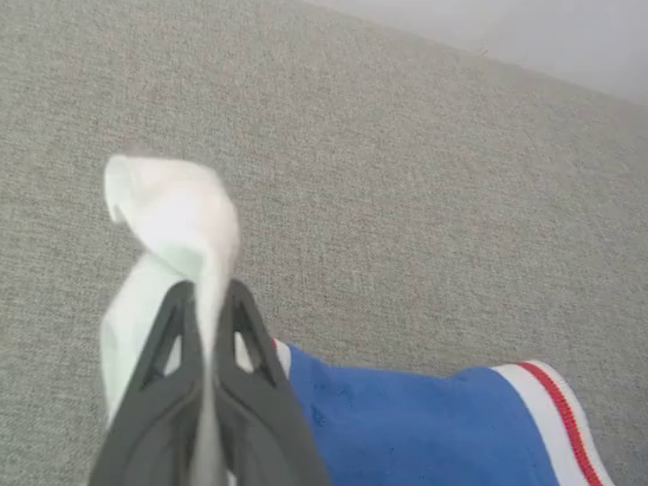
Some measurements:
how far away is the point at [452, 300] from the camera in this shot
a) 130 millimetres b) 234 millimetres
b)
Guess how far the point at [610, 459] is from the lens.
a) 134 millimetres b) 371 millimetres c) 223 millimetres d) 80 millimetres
c)
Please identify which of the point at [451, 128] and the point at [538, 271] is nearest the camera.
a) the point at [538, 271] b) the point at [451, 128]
a)
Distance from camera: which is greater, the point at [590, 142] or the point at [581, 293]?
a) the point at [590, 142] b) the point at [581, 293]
a)
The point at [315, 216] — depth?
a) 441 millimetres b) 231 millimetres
b)
